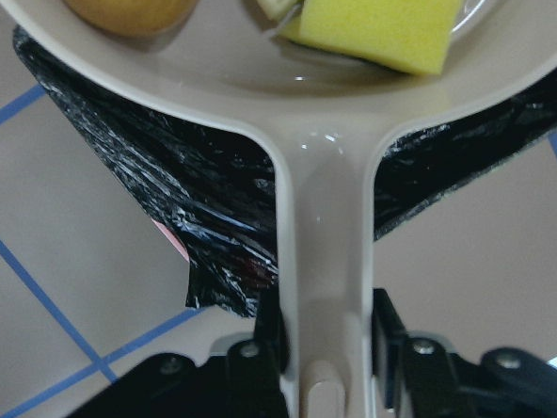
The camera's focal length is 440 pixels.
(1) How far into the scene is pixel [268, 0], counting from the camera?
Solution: 17.2 centimeters.
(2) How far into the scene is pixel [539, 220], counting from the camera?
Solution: 38.5 centimeters.
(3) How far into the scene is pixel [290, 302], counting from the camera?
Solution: 14.1 centimeters.
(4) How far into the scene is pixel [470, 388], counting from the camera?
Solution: 8.5 centimeters.
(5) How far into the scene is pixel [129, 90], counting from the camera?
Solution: 14.6 centimeters.
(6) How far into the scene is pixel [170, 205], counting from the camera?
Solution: 29.2 centimeters.
